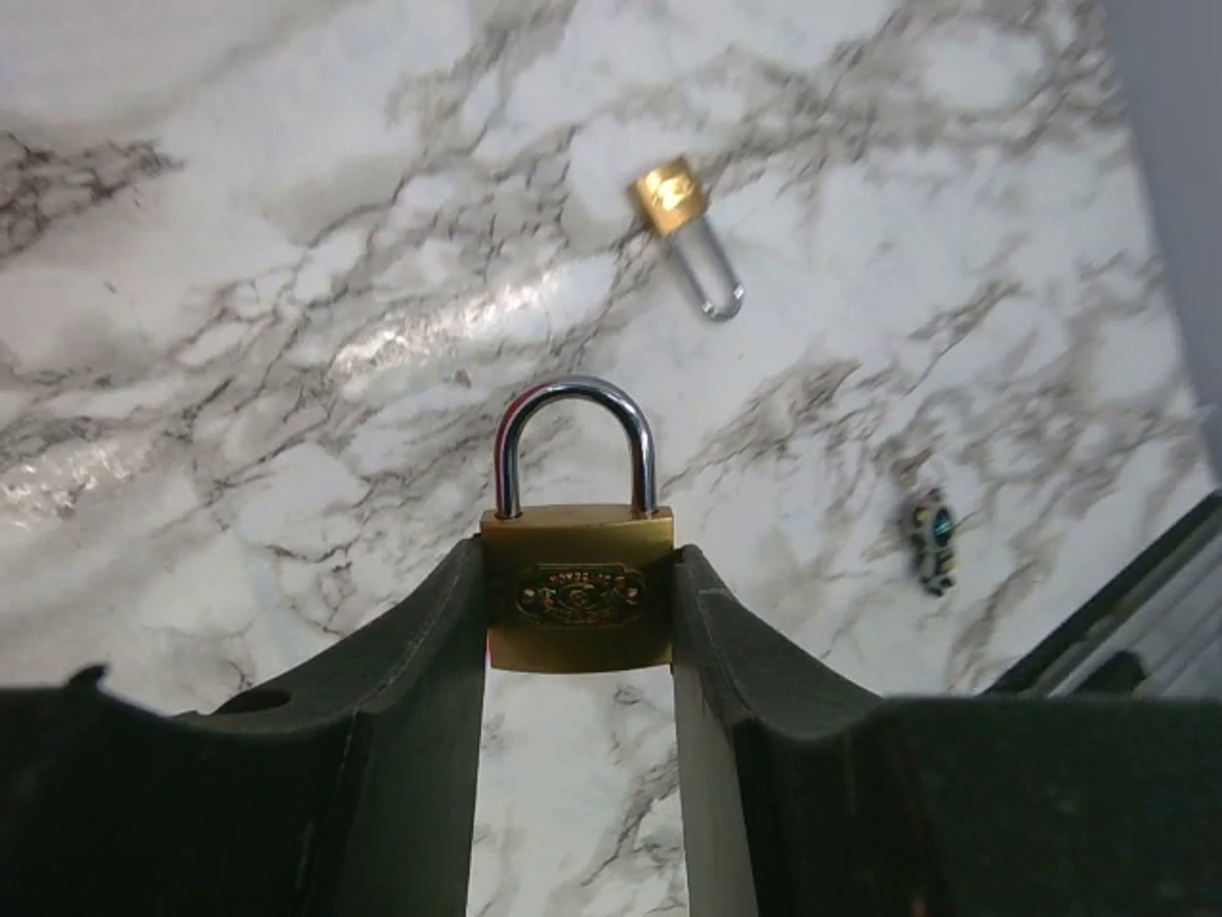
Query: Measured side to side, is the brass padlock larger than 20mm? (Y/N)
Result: Y
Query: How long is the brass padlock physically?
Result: about 57mm
